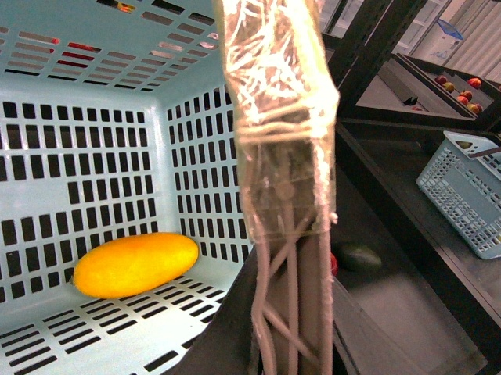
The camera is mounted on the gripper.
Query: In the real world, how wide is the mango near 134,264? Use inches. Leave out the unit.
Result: 2.3
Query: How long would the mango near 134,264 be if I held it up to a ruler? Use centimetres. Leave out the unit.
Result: 12.0
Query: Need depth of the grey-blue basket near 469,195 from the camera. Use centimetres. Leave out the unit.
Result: 96.7
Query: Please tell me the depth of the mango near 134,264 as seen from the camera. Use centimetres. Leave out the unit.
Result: 29.0
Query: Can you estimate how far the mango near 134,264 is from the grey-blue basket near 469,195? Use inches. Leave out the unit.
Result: 41.1
